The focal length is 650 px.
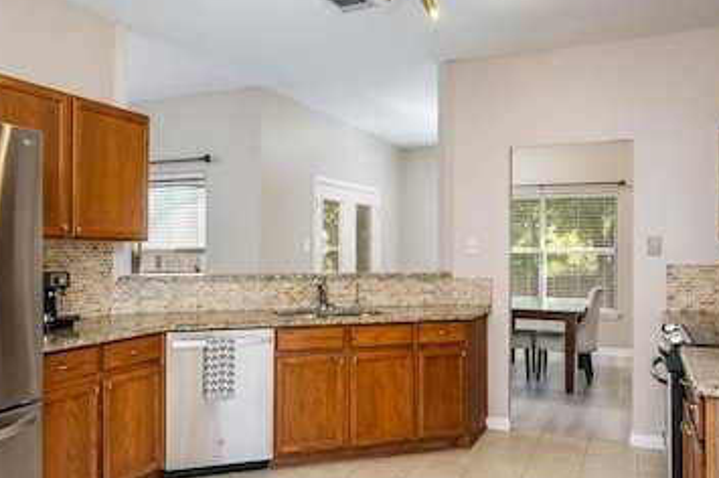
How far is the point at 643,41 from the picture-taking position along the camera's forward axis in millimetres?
4206

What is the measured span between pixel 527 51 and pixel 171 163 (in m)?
3.16

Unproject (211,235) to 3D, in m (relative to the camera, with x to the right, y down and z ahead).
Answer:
(-1.29, -0.03, 5.60)

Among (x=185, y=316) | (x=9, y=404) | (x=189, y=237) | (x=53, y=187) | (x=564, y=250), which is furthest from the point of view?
(x=564, y=250)

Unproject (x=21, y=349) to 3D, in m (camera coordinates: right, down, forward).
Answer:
(-1.22, 0.40, 2.29)

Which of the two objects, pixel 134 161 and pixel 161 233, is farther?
pixel 161 233

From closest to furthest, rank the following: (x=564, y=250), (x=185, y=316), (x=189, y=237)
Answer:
(x=185, y=316) < (x=189, y=237) < (x=564, y=250)

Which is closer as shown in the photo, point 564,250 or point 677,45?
point 677,45

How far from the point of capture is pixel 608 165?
7.60 meters

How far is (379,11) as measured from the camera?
12.2ft

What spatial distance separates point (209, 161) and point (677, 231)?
12.0 ft

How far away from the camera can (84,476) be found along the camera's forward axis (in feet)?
9.54

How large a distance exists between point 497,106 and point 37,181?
124 inches

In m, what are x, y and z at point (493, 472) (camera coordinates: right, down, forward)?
(0.74, 1.30, 3.67)

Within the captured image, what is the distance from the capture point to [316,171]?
6472mm

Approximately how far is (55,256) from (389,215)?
5538 mm

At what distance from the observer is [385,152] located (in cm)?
835

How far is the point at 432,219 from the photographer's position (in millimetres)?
8860

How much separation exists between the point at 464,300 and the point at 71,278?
2.60 meters

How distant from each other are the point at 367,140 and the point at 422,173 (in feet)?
4.44

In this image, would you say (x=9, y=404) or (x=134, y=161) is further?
(x=134, y=161)

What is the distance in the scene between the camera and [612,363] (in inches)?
287

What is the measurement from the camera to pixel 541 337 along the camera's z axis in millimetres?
5810
